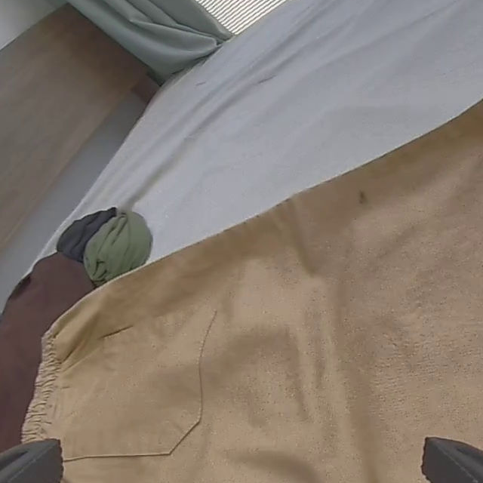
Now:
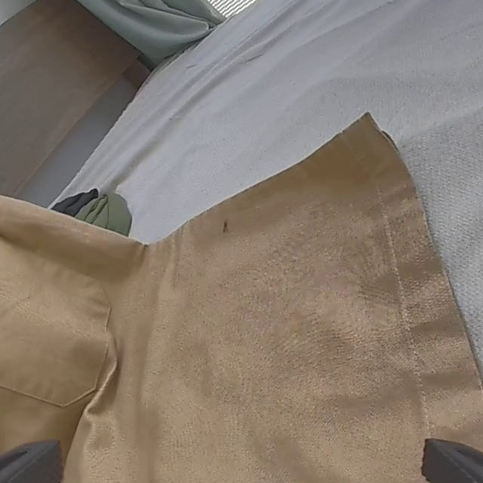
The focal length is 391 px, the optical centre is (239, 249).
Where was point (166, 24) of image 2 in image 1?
[174, 40]
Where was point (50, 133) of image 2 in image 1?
[62, 148]
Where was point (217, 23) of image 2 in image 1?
[225, 39]
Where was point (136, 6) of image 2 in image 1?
[145, 22]
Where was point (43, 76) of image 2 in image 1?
[54, 91]
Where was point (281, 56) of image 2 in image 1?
[294, 78]
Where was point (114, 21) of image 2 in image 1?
[123, 37]
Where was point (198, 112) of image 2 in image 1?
[212, 132]
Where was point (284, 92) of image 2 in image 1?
[299, 116]
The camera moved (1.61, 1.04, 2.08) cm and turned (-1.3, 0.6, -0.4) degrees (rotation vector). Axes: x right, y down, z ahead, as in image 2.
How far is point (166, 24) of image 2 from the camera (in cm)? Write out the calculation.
Same point in image 1: (174, 40)
Lens distortion: too large to triangulate
Depth ≈ 114.0 cm
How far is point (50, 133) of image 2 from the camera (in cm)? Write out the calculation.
Same point in image 1: (62, 148)
Lens distortion: too large to triangulate
Depth ≈ 105.3 cm
